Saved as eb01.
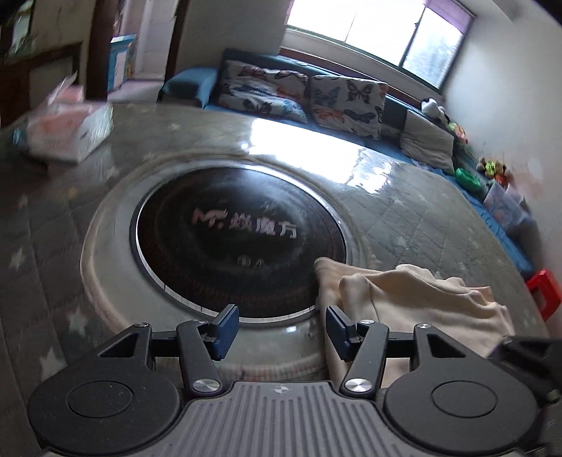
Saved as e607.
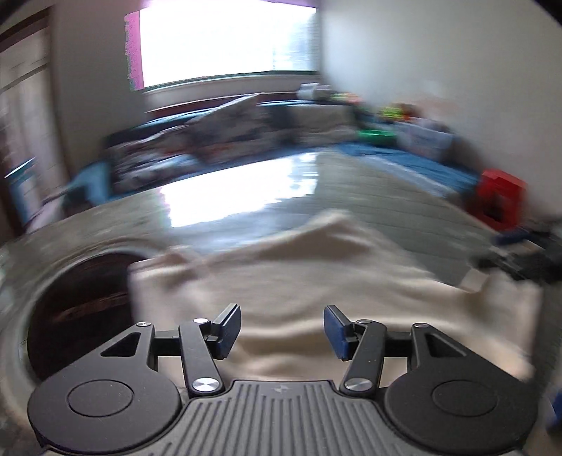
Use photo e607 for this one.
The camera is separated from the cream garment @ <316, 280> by 257 mm.
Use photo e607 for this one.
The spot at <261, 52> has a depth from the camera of 2244 mm.
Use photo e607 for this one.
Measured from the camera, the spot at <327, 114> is 2000 mm away.
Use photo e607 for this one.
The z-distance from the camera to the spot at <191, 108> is 1932 mm.
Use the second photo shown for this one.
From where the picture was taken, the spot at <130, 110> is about 1493 mm away.
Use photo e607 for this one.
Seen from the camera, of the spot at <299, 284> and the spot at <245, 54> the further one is the spot at <245, 54>.
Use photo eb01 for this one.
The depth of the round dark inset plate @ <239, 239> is 244 mm.
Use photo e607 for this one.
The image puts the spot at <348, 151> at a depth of 1764 mm.
